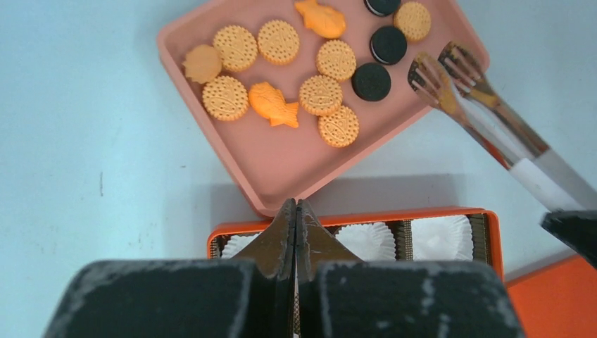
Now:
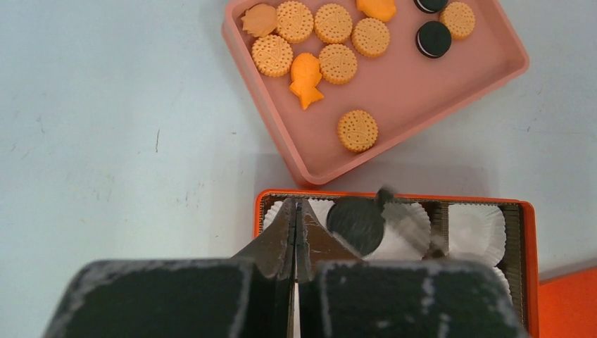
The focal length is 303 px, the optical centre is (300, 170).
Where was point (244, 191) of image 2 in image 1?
[200, 226]
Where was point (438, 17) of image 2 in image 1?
[391, 21]
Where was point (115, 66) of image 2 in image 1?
[45, 108]
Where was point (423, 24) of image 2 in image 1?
[376, 31]
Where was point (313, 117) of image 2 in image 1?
[266, 141]
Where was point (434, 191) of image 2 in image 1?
[399, 203]
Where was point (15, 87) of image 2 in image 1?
out of view
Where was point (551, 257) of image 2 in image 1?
[521, 255]
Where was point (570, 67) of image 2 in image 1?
[533, 59]
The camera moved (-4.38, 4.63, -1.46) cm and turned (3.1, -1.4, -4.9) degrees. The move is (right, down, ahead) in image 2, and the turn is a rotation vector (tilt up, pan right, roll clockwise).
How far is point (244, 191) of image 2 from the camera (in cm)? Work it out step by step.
In image 1: (200, 226)
Lens distortion: small
Without the rotation = (200, 226) rotated by (-3.1, 1.4, 4.9) degrees = (202, 234)
Disparity in y = 234 - 191 = 43 px
Pixels from centre = 234 - 170 = 64 px
Depth = (focal length * move down - pixels from centre * move ahead) / disparity = (303 * 4.63 - 64 * (-1.46)) / 43 = (1402.89 - (-93.44)) / 43 = 1496.33 / 43 = 34.8 cm
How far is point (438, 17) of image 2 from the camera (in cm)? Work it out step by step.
In image 1: (391, 21)
Lens distortion: small
Without the rotation = (391, 21) rotated by (-3.1, 1.4, 4.9) degrees = (408, 48)
Disparity in y = 48 - 17 = 31 px
Pixels from centre = 48 - 170 = -122 px
Depth = (focal length * move down - pixels from centre * move ahead) / disparity = (303 * 4.63 - (-122) * (-1.46)) / 31 = (1402.89 - 178.12) / 31 = 1224.77 / 31 = 39.5 cm
